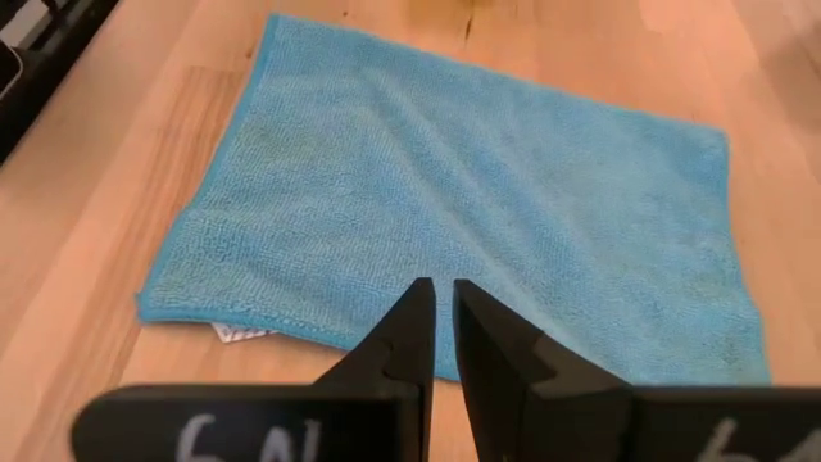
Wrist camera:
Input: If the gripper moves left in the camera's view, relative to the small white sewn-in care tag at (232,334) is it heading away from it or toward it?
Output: toward it
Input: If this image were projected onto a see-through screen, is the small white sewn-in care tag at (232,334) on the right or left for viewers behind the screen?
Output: right
